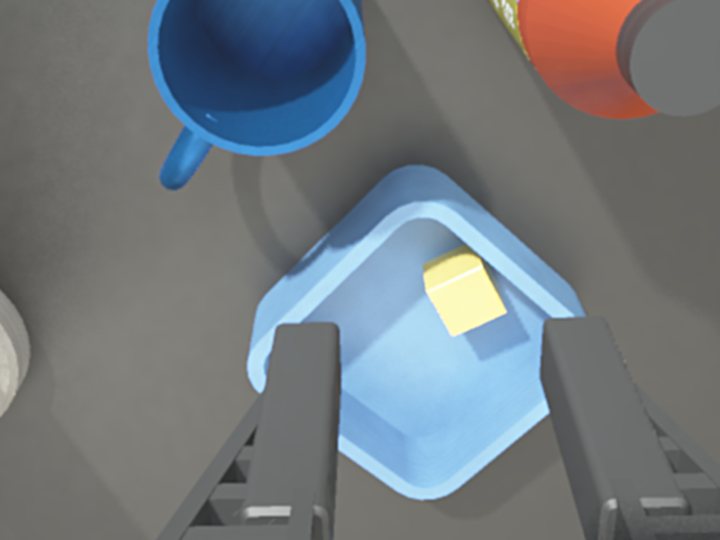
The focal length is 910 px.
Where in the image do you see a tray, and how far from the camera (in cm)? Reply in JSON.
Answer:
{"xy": [403, 348], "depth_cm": 43.6}

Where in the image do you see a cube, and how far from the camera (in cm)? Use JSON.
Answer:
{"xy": [462, 289], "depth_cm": 39.1}

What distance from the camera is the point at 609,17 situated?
9.14 inches

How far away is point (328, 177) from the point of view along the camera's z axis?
397mm

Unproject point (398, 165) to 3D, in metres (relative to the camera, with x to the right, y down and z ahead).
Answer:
(0.017, -0.046, 0.395)

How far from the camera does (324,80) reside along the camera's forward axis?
344 mm

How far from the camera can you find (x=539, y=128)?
388mm

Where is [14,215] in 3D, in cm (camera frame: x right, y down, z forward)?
(-15.1, -2.4, 40.3)

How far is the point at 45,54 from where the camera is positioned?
0.370 metres

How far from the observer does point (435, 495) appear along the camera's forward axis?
43.1 centimetres

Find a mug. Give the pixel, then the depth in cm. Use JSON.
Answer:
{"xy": [257, 40], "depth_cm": 36.4}

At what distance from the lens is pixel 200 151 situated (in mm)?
311

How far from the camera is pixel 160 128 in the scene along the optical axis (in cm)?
38.5
